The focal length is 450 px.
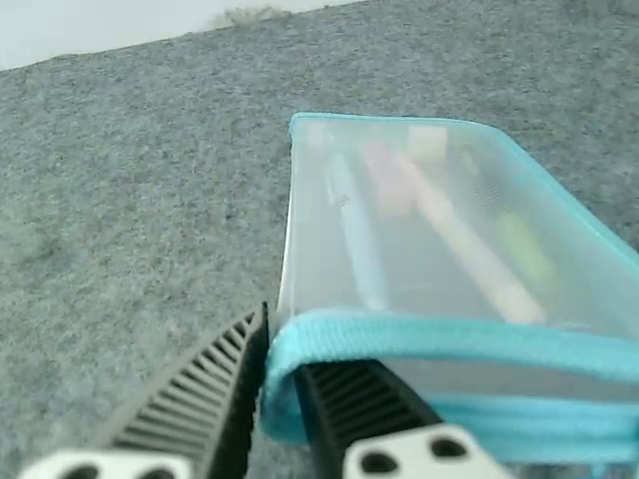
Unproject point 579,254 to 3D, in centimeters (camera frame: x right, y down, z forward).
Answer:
(12.1, 0.7, 20.9)

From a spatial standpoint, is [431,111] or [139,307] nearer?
[139,307]

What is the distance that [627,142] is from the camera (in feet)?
0.886

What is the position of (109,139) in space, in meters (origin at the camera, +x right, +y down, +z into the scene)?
(-0.142, -0.068, 0.307)

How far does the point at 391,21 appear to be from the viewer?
379 millimetres

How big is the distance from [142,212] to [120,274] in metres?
0.044

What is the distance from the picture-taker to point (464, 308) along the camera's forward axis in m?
0.189

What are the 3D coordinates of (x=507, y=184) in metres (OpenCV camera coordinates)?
(0.101, -0.030, 0.240)

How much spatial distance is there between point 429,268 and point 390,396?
12.0 cm

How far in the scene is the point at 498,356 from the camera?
0.334 feet

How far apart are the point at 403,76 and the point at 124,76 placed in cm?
21.7

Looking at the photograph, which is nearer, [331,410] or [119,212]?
[331,410]

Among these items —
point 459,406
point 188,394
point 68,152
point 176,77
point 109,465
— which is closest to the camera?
point 109,465

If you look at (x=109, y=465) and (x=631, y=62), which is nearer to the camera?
(x=109, y=465)

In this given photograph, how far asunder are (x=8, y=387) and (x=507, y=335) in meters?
0.209

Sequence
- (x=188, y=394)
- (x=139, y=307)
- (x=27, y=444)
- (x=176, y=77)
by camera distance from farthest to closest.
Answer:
1. (x=176, y=77)
2. (x=139, y=307)
3. (x=27, y=444)
4. (x=188, y=394)

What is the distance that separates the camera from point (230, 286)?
0.737ft

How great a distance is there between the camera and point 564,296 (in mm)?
193

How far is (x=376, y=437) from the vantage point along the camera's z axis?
0.081m

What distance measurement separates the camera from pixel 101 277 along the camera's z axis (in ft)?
0.768

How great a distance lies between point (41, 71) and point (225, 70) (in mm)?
155

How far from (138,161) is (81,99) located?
0.316ft

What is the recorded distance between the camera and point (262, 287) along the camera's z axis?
0.731 ft
